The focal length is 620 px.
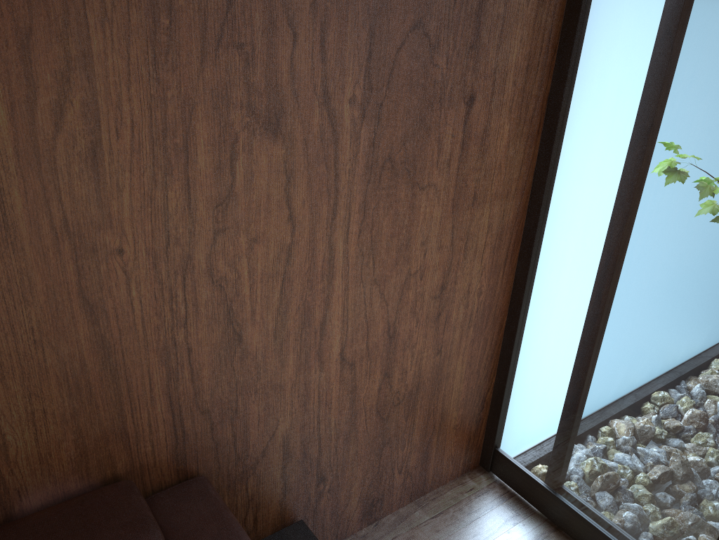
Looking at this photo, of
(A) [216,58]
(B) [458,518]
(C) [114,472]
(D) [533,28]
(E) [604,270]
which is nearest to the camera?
(A) [216,58]

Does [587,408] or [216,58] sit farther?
[587,408]

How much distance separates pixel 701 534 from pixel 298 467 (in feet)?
3.32

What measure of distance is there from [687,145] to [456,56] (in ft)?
1.79

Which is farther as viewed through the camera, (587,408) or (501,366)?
(501,366)

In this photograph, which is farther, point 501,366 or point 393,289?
point 501,366

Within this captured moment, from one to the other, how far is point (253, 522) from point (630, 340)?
106 cm

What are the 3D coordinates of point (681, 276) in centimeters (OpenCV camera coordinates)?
(72, 1, 144)

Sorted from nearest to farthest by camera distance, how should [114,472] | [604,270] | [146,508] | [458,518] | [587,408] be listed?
[146,508], [114,472], [604,270], [587,408], [458,518]

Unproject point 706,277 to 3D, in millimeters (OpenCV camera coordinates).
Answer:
(756, 9, 1399)

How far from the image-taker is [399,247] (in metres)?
1.49

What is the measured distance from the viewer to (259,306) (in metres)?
1.31

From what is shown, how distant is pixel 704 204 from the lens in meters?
1.37

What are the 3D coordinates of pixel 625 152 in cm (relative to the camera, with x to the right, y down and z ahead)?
(61, -29, 149)

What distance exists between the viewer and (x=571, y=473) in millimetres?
1834

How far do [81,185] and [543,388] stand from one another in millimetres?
1388

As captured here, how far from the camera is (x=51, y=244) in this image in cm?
101

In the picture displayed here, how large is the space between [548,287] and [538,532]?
0.76 meters

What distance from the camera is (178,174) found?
1.09 meters

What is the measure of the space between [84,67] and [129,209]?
0.78 ft

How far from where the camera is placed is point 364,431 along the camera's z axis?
1.68 m

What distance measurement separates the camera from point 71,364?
110cm

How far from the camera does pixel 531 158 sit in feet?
5.47
